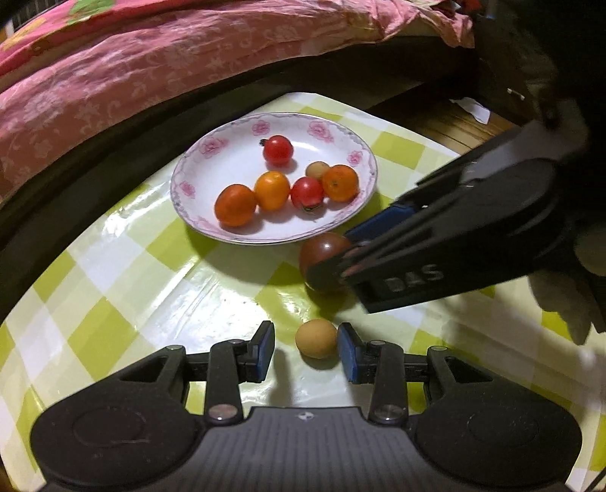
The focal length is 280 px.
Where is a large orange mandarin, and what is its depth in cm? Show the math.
Location: (236, 202)
Endpoints: (228, 226), (242, 184)
Apparent size = √((242 − 228)² + (226 − 184)²) = 44 px
Actual size ≈ 3.3 cm
Distance from the camera = focal length × actual size / apparent size = 280 × 3.3 / 44 = 21.0 cm
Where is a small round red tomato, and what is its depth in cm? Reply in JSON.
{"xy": [278, 151], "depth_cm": 24.7}
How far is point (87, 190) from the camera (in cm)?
21.6
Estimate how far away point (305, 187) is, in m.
0.214
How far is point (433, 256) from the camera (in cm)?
7.7
